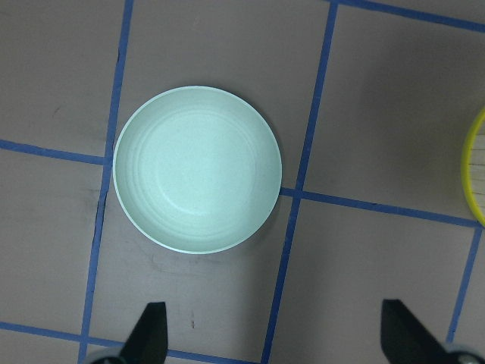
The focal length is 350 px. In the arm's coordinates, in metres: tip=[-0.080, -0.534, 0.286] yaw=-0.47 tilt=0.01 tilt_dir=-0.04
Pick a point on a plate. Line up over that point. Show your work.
Plate: pixel (198, 161)
Going straight down, the gripper lands at: (252, 206)
Gap right in the picture ≈ -0.067 m
Gap up in the picture ≈ 0.058 m
Picture right, in the arm's axes = (cos(yaw), sin(yaw)) = (cos(-0.47), sin(-0.47)) = (0.892, -0.453)
Picture up, in the arm's axes = (-sin(yaw), cos(yaw)) = (0.453, 0.892)
Move = gap right × picture right + gap up × picture up = -0.067 × (0.892, -0.453) + 0.058 × (0.453, 0.892) = (-0.033, 0.082) m
New position = tip + move = (-0.080, -0.534) + (-0.033, 0.082) = (-0.113, -0.452) m
Length of the move = √((-0.033)² + 0.082²) = 0.088 m
Lined up before moving (within 0.02 m)? 0.088 ≥ 0.02, so no
